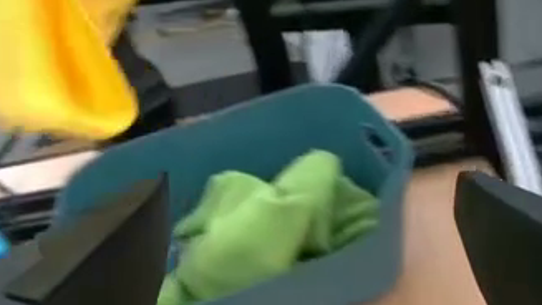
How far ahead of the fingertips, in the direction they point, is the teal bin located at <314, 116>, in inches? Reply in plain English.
Looking down the gripper's axis, the fingertips are behind the teal bin located at <314, 116> by 15.2 in.

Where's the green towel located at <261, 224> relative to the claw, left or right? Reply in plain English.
To bring the tool in line with the green towel located at <261, 224>, nudge it left.

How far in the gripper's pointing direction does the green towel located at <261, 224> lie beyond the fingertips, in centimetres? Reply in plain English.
The forward distance from the fingertips along the tool axis to the green towel located at <261, 224> is 23.5 cm.

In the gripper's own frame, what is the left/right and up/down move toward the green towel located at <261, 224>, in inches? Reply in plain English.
The in-plane displacement from the gripper axis to the green towel located at <261, 224> amounts to 0.6 in to the left and 5.9 in down.

